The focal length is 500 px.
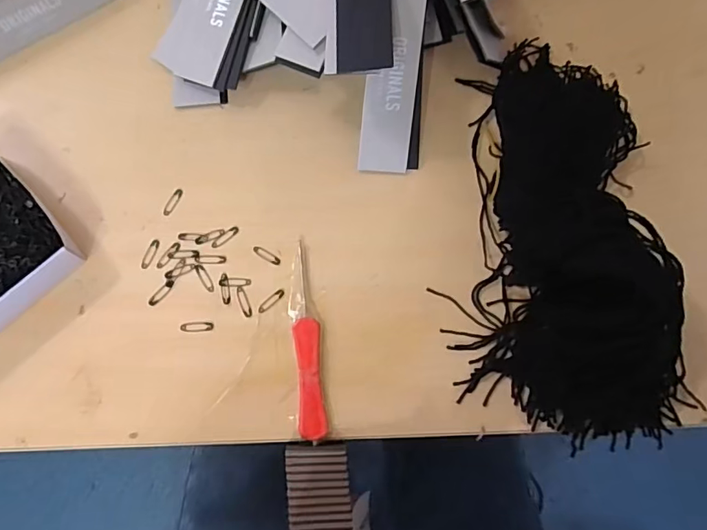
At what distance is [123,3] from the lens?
1.123 feet

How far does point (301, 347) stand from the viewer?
0.938ft

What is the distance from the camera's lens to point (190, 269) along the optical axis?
0.297m

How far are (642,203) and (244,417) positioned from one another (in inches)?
11.15

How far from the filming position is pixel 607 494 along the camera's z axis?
939 millimetres

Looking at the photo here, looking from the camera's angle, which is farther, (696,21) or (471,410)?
(696,21)

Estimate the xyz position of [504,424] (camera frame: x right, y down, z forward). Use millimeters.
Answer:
(83, 88, 290)

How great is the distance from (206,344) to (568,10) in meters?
0.352

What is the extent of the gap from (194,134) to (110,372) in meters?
0.159

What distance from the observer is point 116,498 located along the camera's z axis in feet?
2.962

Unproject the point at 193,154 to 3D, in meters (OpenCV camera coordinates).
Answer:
(-0.106, -0.073, 0.318)

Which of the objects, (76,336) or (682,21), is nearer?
(76,336)

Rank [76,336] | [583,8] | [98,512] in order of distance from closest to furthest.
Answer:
1. [76,336]
2. [583,8]
3. [98,512]

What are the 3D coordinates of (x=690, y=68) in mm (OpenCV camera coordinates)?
(242, -143, 370)

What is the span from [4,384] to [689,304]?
0.406 metres

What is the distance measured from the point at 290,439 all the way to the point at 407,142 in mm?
192

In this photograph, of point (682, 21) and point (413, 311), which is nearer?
point (413, 311)

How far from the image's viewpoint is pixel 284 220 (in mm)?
309

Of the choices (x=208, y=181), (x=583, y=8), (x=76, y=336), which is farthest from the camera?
(x=583, y=8)

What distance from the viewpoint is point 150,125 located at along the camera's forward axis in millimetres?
321

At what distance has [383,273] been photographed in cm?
30.7

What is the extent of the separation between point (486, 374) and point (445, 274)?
62mm

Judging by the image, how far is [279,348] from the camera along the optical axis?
29.0cm
